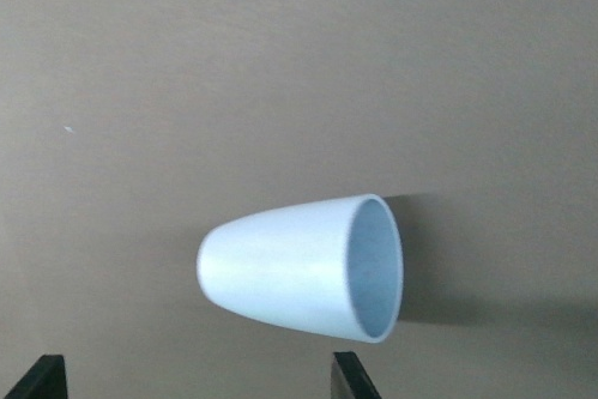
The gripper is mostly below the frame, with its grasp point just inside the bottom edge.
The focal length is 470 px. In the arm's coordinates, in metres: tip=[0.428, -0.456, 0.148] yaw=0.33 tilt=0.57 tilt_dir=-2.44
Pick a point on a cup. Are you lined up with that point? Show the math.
Cup: pixel (315, 266)
Going straight down, the gripper lands at: (295, 291)
Offset right in the image: about 0.011 m
Offset up in the image: about 0.015 m
Image right, in the arm's axes = (cos(yaw), sin(yaw)) = (cos(0.33), sin(0.33)) = (0.946, 0.324)
Image up, in the arm's axes = (-sin(yaw), cos(yaw)) = (-0.324, 0.946)
Move = offset right * image right + offset up * image up = 0.011 * (0.946, 0.324) + 0.015 * (-0.324, 0.946) = (0.006, 0.018) m
Goal = tip + move = (0.428, -0.456) + (0.006, 0.018) = (0.434, -0.438) m
Length of the move = sqrt(0.006^2 + 0.018^2) = 0.019 m
Lined up (within 0.02 m)? 0.019 < 0.02, so yes
